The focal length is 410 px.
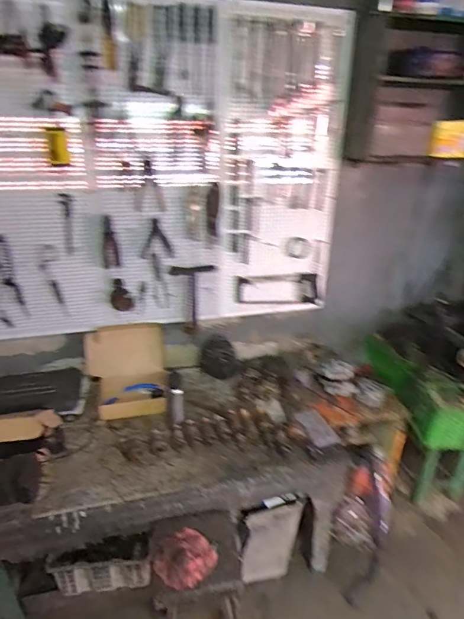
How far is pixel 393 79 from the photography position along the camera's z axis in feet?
4.971

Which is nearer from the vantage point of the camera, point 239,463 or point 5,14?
point 5,14

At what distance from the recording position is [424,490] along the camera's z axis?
1.891 m

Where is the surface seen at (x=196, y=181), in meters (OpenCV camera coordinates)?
(-0.139, -0.498, 1.578)

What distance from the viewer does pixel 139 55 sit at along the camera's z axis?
135.1 centimetres

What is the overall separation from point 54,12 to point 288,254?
3.778 ft

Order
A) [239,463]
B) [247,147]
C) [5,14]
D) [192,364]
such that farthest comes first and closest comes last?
[192,364] > [247,147] > [239,463] > [5,14]

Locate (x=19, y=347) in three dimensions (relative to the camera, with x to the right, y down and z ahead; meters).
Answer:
(-0.833, 0.150, 1.593)

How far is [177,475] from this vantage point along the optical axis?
4.340ft

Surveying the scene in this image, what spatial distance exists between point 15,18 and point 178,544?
153.3 centimetres

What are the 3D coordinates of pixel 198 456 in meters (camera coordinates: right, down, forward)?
(-0.116, 0.509, 1.405)

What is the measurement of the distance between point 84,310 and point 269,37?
3.969 ft

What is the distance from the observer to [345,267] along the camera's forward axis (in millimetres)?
1980

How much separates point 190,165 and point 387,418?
135.7 centimetres

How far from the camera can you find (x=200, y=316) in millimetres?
1755

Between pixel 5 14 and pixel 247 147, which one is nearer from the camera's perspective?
pixel 5 14

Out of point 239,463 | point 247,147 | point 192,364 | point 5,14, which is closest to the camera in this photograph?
point 5,14

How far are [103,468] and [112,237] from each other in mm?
825

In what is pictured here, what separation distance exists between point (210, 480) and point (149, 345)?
666 millimetres

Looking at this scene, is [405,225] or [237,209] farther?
[405,225]

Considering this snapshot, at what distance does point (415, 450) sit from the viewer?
177.6 cm

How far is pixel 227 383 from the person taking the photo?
1715 millimetres

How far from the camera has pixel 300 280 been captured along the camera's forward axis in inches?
73.57
